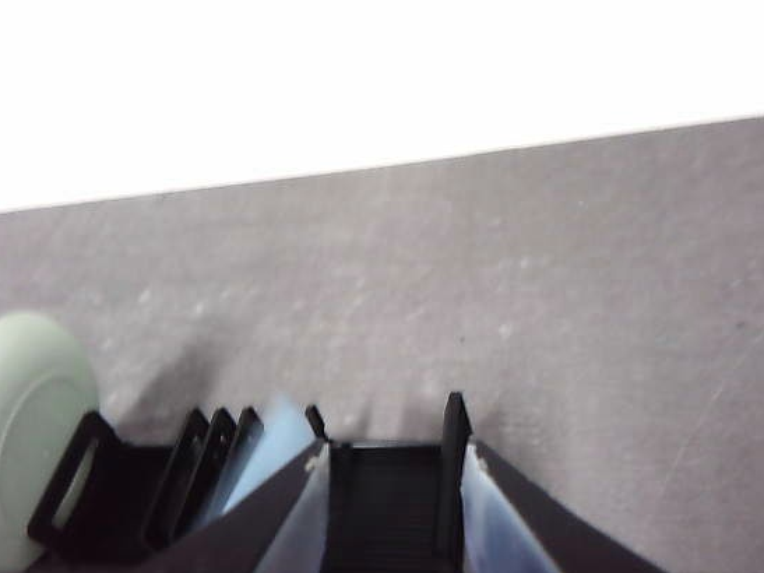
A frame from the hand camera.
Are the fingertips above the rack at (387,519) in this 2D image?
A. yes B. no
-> A. yes
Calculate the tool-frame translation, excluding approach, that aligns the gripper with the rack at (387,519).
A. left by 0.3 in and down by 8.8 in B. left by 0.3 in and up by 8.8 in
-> A. left by 0.3 in and down by 8.8 in
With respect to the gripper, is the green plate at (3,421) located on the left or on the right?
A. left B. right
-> A. left
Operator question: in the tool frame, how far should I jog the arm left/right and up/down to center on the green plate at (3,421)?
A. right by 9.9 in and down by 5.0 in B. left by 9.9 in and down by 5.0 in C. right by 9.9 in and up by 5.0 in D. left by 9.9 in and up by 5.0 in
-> B. left by 9.9 in and down by 5.0 in
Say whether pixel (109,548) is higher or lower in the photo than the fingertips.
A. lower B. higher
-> A. lower
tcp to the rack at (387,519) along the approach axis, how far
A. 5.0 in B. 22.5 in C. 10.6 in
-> C. 10.6 in
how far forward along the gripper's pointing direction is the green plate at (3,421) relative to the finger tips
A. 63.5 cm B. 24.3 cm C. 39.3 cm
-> B. 24.3 cm
